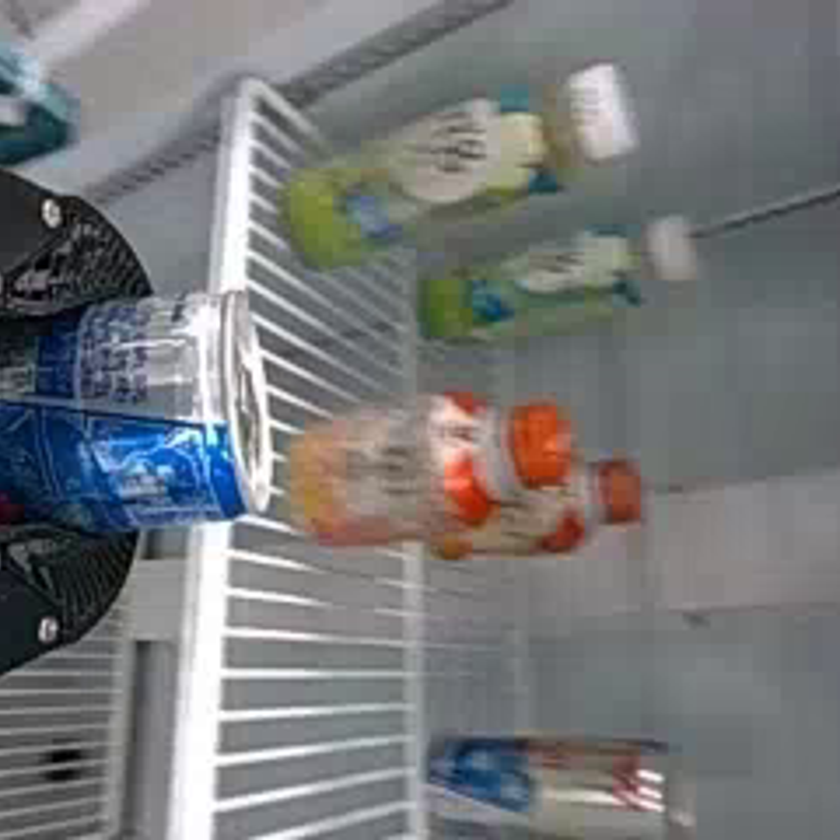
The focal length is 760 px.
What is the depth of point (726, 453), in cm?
54.9
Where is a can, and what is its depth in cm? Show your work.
Position in the image: (579, 789)
Opposite edges: (428, 789), (691, 789)
Span in the image = 691 - 428 = 263 px
Actual span ~ 13.7 cm
Depth = focal length * actual span / span in the image = 760 * 13.7 / 263 = 39.6 cm
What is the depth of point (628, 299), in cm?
47.0
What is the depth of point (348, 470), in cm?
34.8
